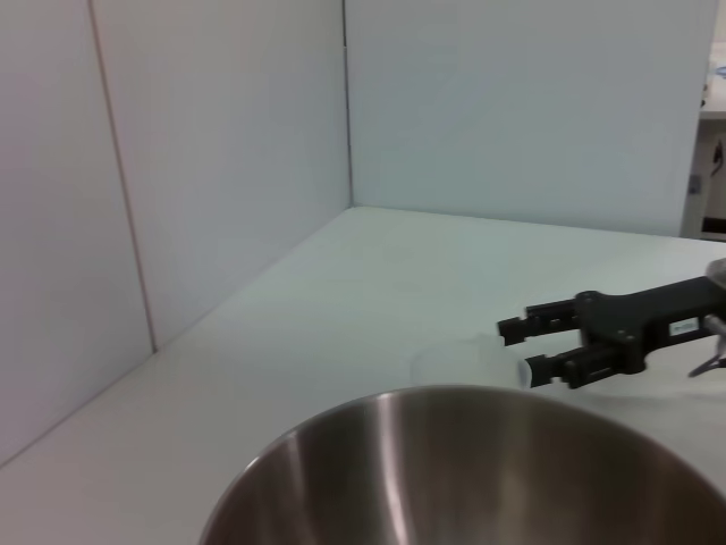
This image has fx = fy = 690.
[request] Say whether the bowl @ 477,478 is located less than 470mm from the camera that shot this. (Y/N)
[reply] Y
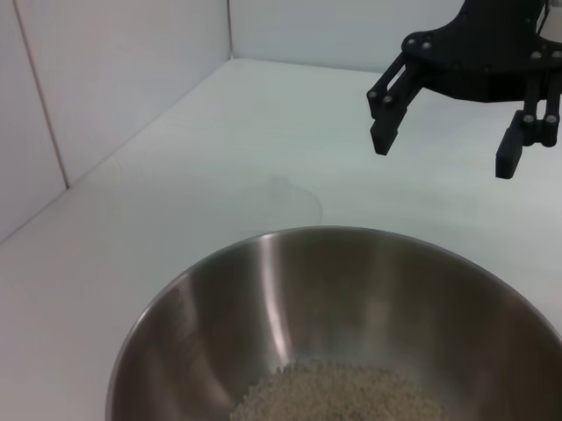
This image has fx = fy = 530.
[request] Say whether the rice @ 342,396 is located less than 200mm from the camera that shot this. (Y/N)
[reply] N
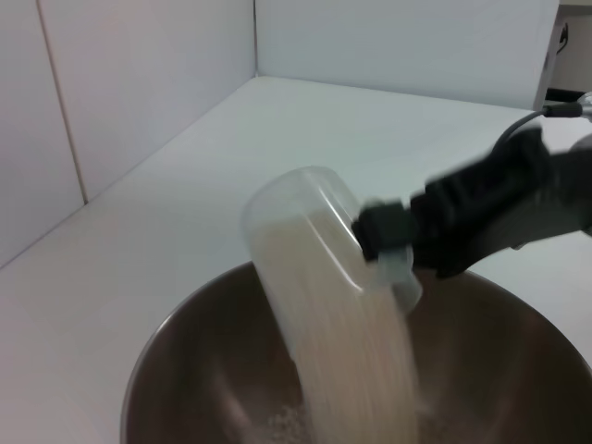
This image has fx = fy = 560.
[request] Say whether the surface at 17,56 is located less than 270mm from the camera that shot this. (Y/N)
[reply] N
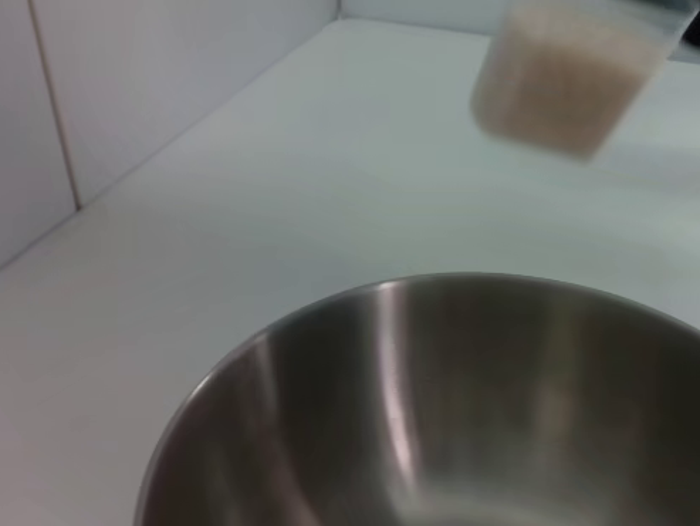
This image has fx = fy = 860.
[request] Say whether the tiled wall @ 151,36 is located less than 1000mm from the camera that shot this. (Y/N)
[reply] Y
